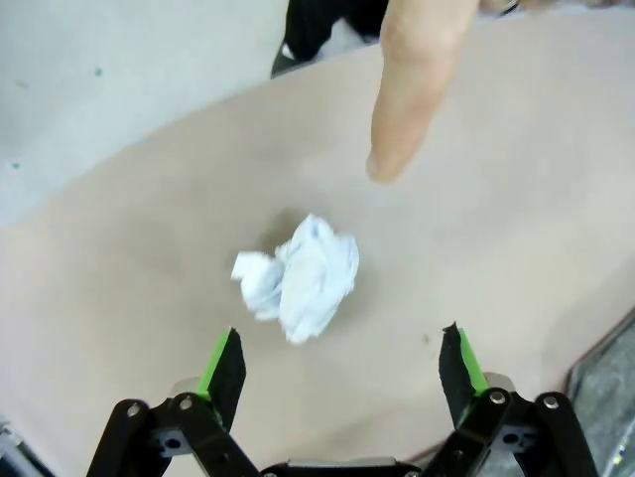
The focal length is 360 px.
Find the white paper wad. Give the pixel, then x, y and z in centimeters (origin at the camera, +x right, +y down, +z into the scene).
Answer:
(299, 276), at (-1.0, 1.4, 15.9)

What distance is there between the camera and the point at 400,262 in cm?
19.9

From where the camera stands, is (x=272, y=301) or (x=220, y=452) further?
(x=272, y=301)

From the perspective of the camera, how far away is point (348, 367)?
0.687 feet

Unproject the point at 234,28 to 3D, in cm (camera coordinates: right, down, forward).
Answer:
(-23.9, -59.8, 85.5)

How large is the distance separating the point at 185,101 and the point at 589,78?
93.5cm

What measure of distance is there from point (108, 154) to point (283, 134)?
3.068ft

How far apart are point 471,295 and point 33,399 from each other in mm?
314

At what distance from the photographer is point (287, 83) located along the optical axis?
165 mm

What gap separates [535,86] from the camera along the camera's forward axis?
0.186 m

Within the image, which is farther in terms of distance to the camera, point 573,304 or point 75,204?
point 573,304

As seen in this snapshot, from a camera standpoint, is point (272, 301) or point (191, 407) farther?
point (272, 301)

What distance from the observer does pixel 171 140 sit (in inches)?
6.36

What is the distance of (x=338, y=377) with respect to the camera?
210mm

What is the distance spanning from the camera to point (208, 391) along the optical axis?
0.335 ft

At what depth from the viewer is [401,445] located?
23.6cm

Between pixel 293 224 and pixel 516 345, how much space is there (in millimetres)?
187

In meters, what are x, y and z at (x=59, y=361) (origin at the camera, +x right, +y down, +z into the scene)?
(-0.167, 0.074, 0.177)
